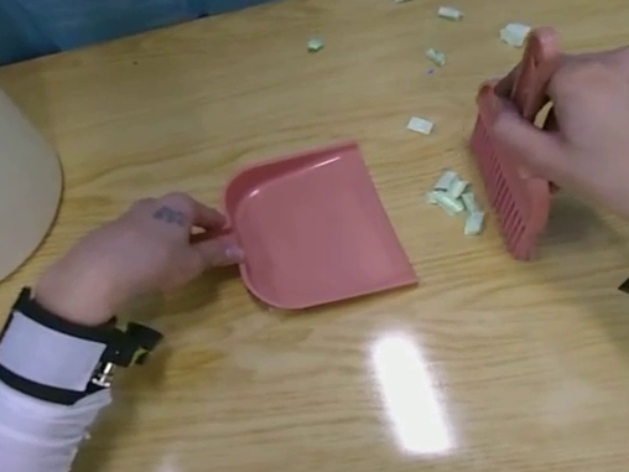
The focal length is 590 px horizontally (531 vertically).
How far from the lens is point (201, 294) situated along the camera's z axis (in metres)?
0.462

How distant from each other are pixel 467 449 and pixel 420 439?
0.030m

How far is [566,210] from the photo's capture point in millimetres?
441

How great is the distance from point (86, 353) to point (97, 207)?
0.738 ft

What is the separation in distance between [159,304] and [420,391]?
0.210 m

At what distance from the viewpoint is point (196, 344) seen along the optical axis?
445mm

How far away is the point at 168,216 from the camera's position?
376 mm

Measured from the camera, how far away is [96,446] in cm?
41.9

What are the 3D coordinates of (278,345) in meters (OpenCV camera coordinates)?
(-0.027, 0.091, 0.438)

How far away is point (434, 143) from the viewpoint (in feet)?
1.626

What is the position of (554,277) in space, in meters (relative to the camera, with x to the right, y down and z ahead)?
(0.170, 0.033, 0.434)

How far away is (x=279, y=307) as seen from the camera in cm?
44.7

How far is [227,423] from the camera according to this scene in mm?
414

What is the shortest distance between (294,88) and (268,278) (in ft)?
0.671

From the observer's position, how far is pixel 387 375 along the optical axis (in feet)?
1.363

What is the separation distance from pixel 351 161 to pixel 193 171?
138 millimetres

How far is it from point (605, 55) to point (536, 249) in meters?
0.176

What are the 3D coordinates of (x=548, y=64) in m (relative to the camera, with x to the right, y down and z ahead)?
(0.114, -0.093, 0.300)
